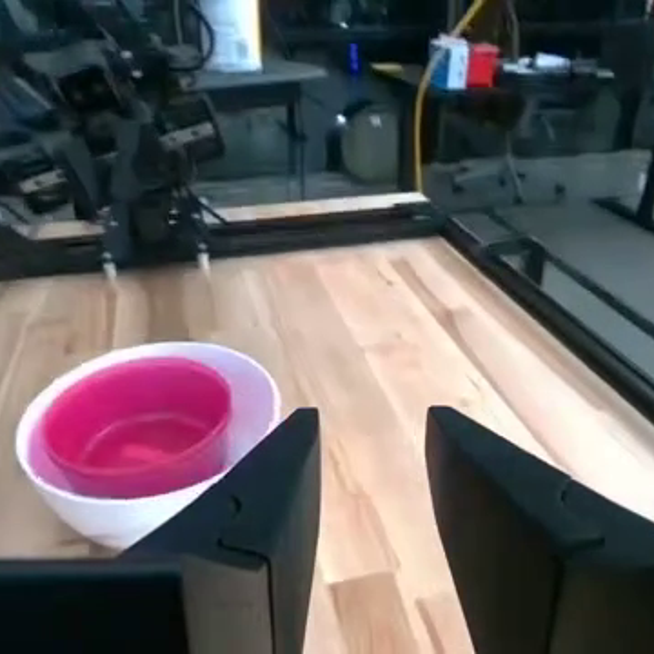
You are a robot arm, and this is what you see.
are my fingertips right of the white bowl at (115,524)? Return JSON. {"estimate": true}
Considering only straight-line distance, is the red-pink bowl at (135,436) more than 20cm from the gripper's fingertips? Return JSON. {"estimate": true}
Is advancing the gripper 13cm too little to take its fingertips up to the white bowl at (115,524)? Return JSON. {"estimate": true}
